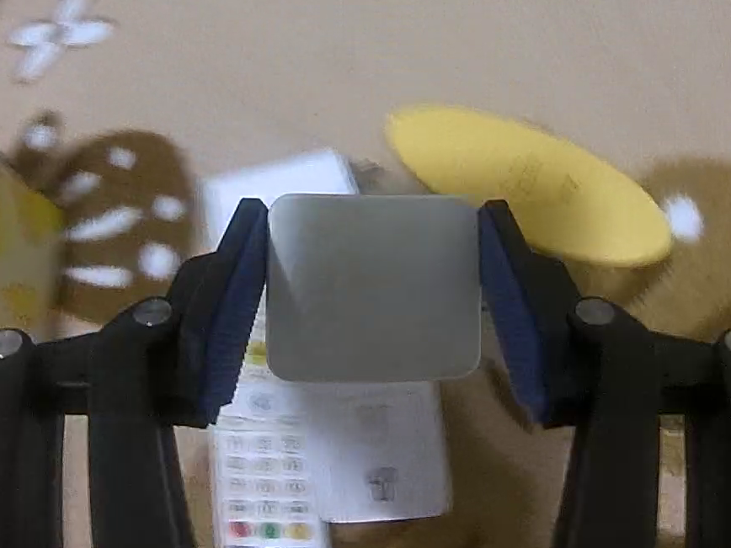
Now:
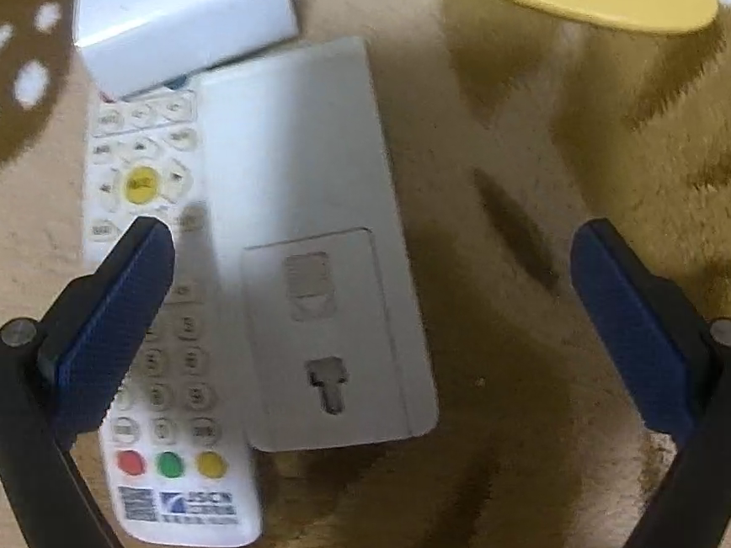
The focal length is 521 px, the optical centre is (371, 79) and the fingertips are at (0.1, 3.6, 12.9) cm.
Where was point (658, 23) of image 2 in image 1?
[622, 259]
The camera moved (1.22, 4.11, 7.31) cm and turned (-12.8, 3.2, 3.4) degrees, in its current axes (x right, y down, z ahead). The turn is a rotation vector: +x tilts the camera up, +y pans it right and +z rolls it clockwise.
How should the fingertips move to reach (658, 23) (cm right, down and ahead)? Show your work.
Match in image 1: (622, 259)
Lens distortion: too large to triangulate
Estimated depth ≈ 13.8 cm
Right of the camera ≈ 8.6 cm
Down from the camera ≈ -1.6 cm
From the fingertips = (right, down, depth) − fingertips = (8.6, -1.6, 13.8) − (0.1, 3.6, 12.9) = (8.5, -5.2, 0.9) cm
Would closing now pinch that exact spot? no
